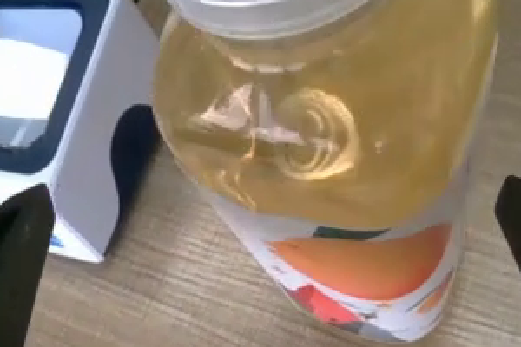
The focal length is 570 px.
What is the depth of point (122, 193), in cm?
26.3
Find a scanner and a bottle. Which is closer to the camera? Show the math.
Scanner: pixel (21, 92), depth ≈ 24.3 cm
Bottle: pixel (325, 110), depth ≈ 8.9 cm
Depths: 8.9 < 24.3
Closer to the camera: bottle
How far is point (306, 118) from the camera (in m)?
0.091
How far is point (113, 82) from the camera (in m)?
0.244
